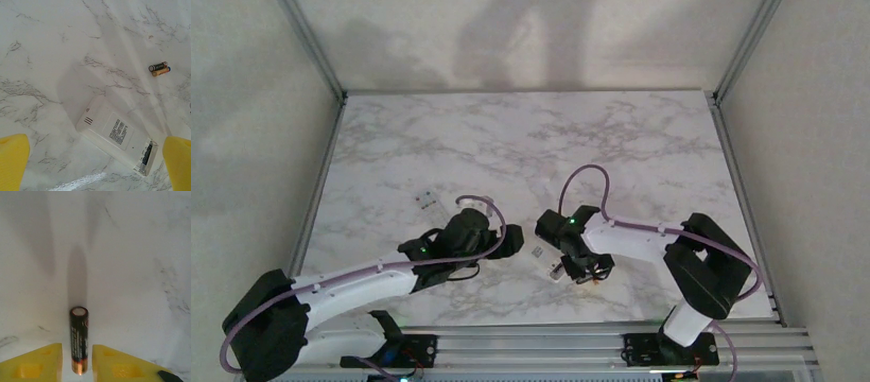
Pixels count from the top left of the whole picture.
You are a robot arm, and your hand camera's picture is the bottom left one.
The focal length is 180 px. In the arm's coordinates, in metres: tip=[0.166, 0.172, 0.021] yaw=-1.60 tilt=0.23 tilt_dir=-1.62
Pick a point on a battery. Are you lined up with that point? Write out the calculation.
Battery: pixel (79, 339)
Where the gripper would land: (75, 345)
Error right in the picture ~ 0.002 m
Error up in the picture ~ 0.005 m
Picture right, in the arm's axes = (cos(yaw), sin(yaw)) = (cos(-1.60), sin(-1.60)) = (-0.029, -1.000)
Picture up, in the arm's axes = (-sin(yaw), cos(yaw)) = (1.000, -0.029)
Move = error right * picture right + error up * picture up = 0.002 * (-0.029, -1.000) + 0.005 * (1.000, -0.029) = (0.005, -0.002) m
New position = tip + move = (0.166, 0.172) + (0.005, -0.002) = (0.171, 0.170) m
Length of the move = sqrt(0.005**2 + (-0.002)**2) = 0.005 m
Lined up (within 0.02 m)? 0.005 < 0.02, so yes
